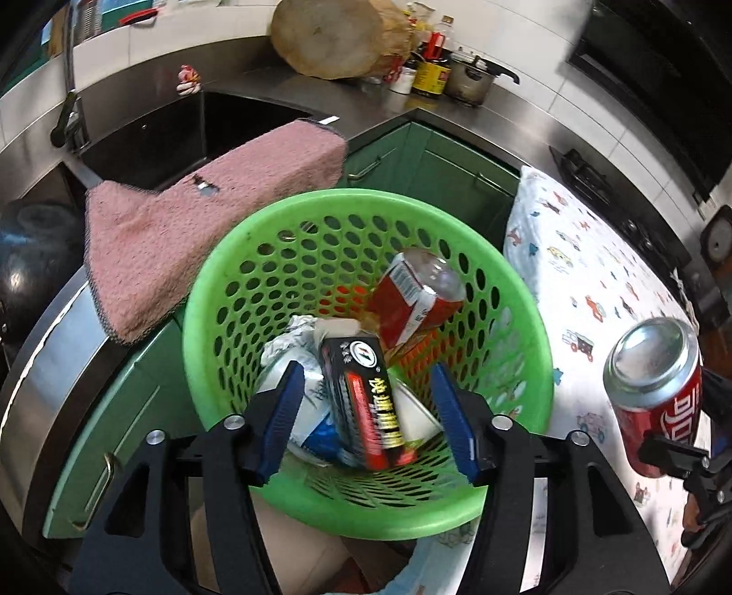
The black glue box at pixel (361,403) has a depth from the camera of 190 millimeters.
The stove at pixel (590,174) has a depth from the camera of 655 millimeters.
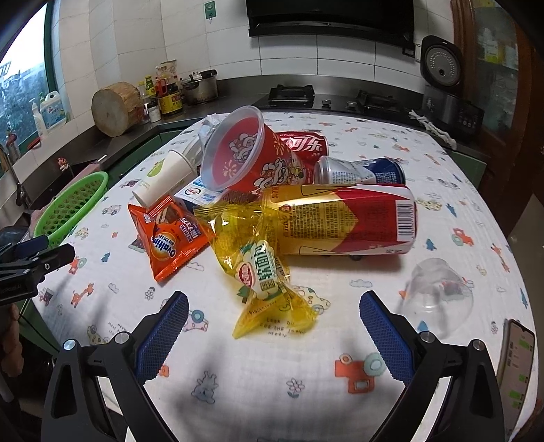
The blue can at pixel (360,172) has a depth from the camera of 227 millimeters.
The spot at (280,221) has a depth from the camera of 174 millimeters.
